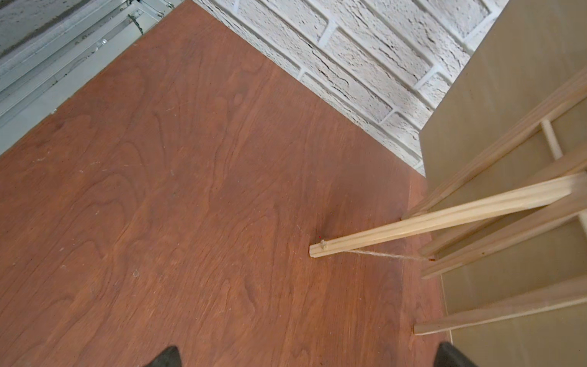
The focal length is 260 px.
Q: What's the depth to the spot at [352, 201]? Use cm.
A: 43.6 centimetres
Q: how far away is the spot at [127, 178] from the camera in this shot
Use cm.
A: 30.4 centimetres
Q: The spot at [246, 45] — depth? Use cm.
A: 47.1 centimetres
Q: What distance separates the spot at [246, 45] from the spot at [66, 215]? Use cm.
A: 35.4 centimetres
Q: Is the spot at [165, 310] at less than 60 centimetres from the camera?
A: Yes
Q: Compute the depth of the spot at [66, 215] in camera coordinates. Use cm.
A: 26.8 centimetres
